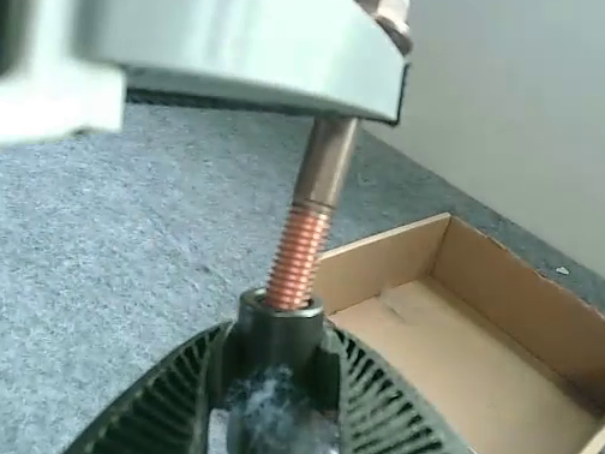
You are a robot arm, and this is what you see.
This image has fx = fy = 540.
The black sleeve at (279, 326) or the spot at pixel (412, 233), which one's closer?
Pretty sure it's the black sleeve at (279, 326).
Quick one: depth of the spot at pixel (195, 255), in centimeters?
Maybe 34.6 cm.
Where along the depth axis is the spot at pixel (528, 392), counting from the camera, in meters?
Close to 0.312 m.
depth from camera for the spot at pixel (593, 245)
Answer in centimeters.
Roughly 45.1 cm.
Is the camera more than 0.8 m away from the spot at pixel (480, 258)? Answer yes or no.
no
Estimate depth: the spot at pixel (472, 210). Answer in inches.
19.6 in from the camera.
